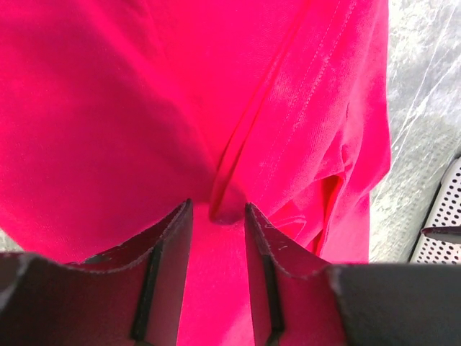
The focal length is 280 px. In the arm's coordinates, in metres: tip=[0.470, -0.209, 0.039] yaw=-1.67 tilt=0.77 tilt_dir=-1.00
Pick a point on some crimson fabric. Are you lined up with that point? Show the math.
Crimson fabric: at (141, 106)
Spot straight below the gripper: (210, 202)
Gap right in the image: about -0.032 m
Gap up in the image: about 0.055 m
Image right, in the arm's axes = (cos(yaw), sin(yaw)) = (cos(-1.67), sin(-1.67)) = (-0.099, -0.995)
Image up, in the arm's axes = (-sin(yaw), cos(yaw)) = (0.995, -0.099)
Move = gap right * image right + gap up * image up = -0.032 * (-0.099, -0.995) + 0.055 * (0.995, -0.099) = (0.058, 0.026) m
Target = tip + move = (0.470, -0.209) + (0.058, 0.026) = (0.528, -0.183) m
Length of the move = sqrt(0.058^2 + 0.026^2) = 0.064 m
Lined up (within 0.02 m)? 0.064 >= 0.02, so no
